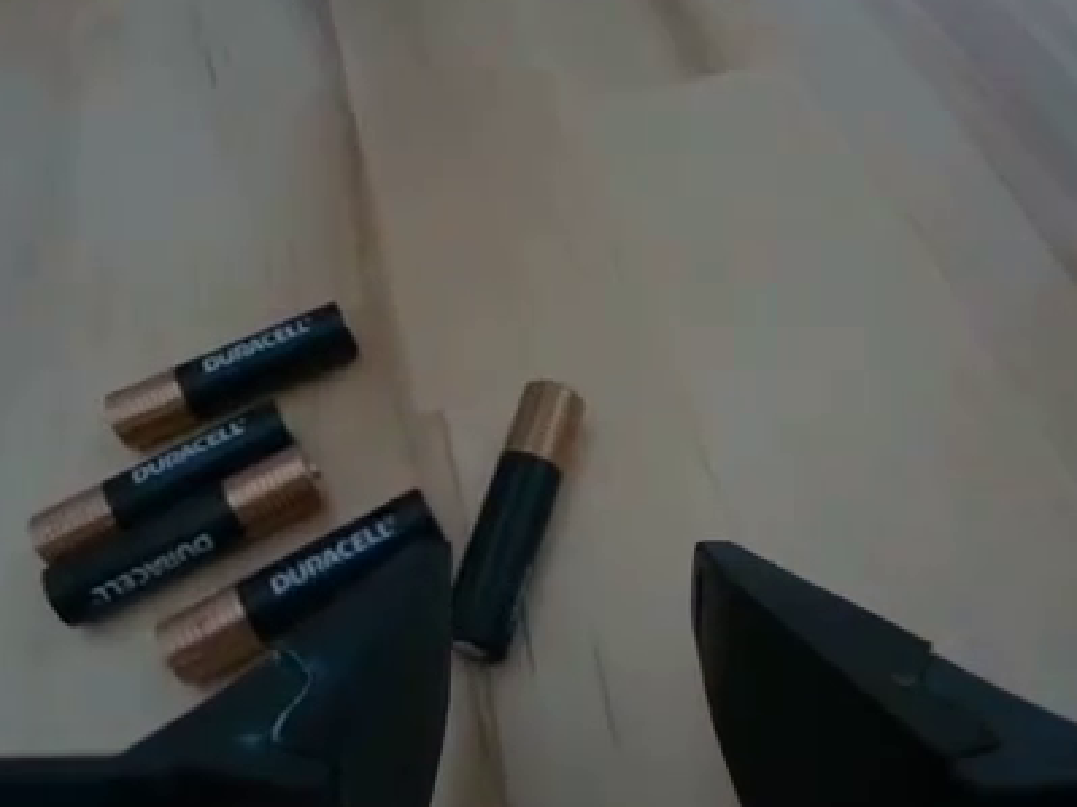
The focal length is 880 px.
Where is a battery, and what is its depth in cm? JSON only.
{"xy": [298, 346], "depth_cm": 14.9}
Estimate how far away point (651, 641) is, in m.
0.123
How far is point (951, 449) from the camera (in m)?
0.132
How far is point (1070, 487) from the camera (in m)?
0.127
